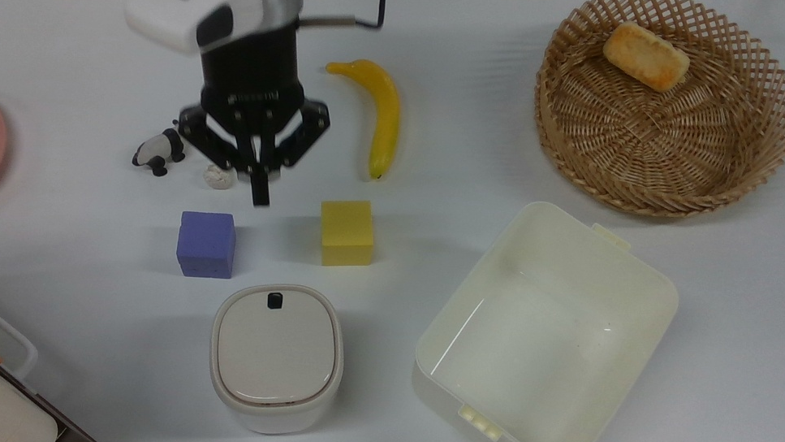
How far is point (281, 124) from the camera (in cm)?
59.5
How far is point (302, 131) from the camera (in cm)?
60.5
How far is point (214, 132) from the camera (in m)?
0.614
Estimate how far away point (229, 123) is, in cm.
58.9
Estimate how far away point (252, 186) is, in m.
0.634
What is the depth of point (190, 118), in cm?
59.0
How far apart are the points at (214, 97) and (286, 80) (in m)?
0.062
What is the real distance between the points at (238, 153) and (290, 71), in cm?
8.9
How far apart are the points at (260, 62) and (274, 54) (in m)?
0.012
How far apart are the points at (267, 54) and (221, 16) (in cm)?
5.8
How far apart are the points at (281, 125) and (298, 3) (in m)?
0.109
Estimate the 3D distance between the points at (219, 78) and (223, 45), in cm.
2.8
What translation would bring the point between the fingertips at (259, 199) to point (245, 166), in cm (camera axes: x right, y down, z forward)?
-0.8, -2.6, -4.0
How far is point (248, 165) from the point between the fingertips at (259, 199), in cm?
4.9
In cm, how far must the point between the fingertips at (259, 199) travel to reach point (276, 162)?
4.9
